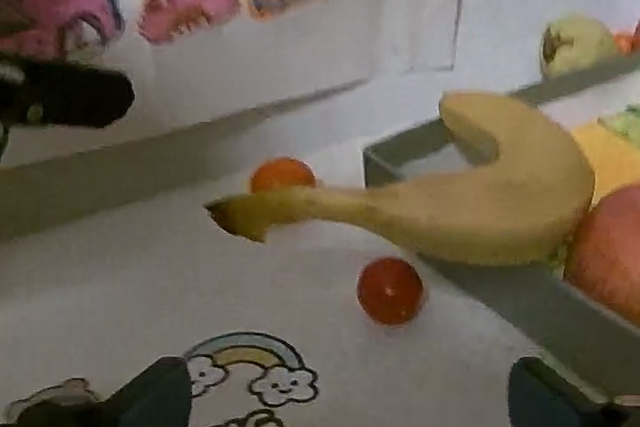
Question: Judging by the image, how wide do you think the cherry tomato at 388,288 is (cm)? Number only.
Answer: 2.6

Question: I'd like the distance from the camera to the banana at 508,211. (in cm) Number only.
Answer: 20.0

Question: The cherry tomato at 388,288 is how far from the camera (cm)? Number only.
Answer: 24.7

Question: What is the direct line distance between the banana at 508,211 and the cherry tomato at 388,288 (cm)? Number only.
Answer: 6.5

